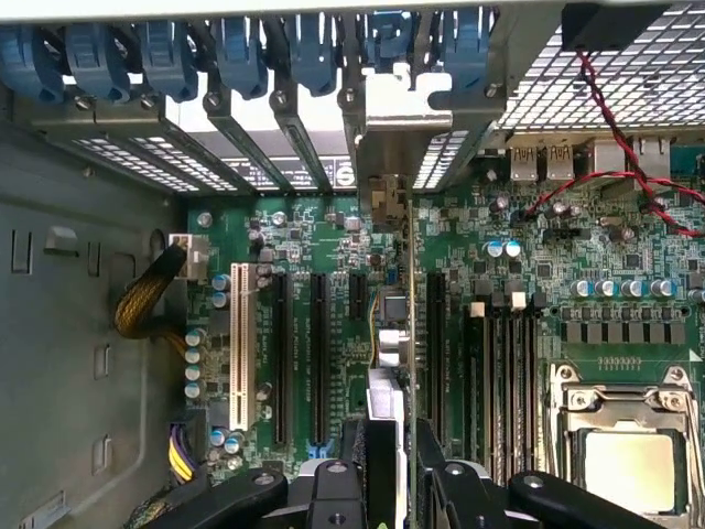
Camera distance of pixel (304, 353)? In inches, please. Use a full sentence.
The camera is separated from pixel (304, 353) by 9.2in.
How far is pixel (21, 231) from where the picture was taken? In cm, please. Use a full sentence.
Measured from the camera, pixel (21, 231) is 13.8cm away.
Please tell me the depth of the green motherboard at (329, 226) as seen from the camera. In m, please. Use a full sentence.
The range from the camera to the green motherboard at (329, 226) is 0.237m.
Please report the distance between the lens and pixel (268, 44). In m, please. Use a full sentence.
Along the camera's viewing axis, pixel (268, 44) is 0.121m out.
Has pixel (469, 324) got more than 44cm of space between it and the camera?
No
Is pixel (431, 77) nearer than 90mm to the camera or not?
No
